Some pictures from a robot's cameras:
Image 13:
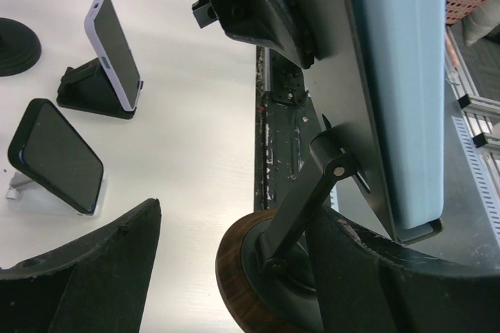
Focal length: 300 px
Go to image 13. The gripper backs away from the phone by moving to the right.
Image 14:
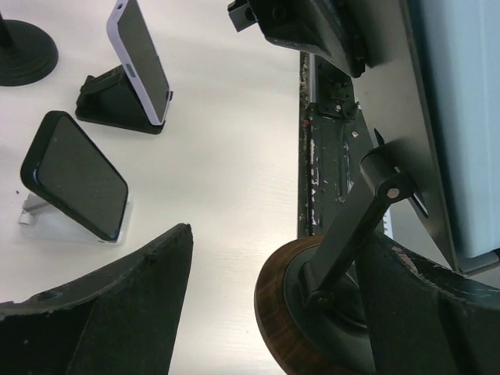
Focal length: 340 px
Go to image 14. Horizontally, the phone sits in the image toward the left.
